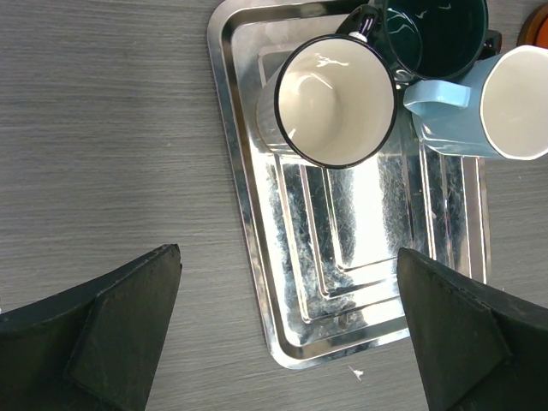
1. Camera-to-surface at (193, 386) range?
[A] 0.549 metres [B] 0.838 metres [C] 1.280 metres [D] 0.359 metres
[D]
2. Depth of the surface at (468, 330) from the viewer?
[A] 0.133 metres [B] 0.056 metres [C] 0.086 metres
[C]
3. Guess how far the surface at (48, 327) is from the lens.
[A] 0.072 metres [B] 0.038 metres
[A]
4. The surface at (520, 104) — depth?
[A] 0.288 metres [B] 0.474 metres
[A]
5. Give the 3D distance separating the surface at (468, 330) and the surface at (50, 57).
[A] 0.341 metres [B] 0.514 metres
[A]
